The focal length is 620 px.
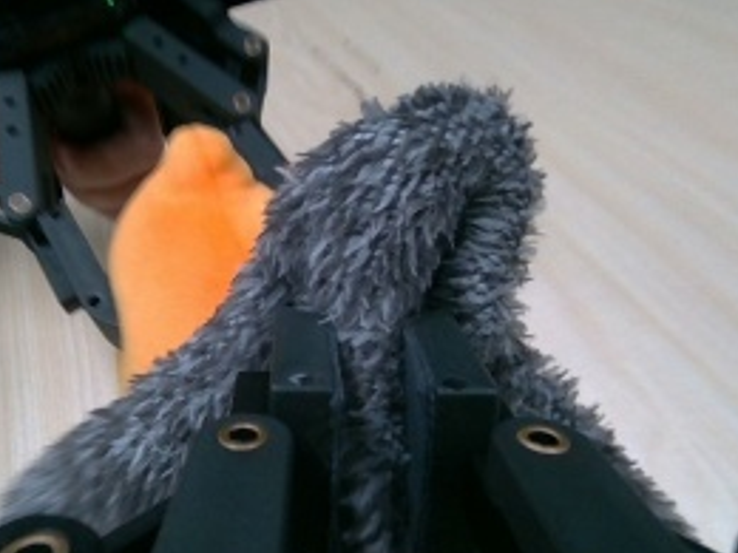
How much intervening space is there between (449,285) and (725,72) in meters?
0.393

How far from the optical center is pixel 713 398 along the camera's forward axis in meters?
0.246

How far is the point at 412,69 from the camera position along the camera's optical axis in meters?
0.434

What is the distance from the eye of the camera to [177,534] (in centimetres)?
5.1

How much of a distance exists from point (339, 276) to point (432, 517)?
3.3 centimetres

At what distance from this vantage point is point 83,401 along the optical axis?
251 millimetres

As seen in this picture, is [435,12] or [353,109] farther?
[435,12]

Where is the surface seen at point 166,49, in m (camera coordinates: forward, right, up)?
(0.181, -0.061, 0.069)

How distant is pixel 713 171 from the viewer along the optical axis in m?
0.340

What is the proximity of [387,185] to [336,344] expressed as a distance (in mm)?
23

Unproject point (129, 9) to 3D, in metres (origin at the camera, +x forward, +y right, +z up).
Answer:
(0.185, -0.074, 0.083)

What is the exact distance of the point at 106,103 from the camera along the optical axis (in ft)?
0.686

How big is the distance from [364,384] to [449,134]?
0.037m

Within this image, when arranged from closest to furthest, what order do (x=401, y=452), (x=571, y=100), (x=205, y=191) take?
(x=401, y=452)
(x=205, y=191)
(x=571, y=100)

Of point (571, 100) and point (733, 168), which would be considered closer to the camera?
point (733, 168)

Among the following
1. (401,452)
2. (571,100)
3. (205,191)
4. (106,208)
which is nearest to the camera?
(401,452)

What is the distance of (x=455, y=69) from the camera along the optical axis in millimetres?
430

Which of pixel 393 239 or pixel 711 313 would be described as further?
pixel 711 313

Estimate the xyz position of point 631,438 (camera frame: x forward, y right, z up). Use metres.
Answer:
(0.235, 0.094, -0.059)

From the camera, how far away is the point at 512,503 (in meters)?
0.062

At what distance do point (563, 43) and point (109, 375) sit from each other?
368mm

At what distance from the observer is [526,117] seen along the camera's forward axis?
385 millimetres
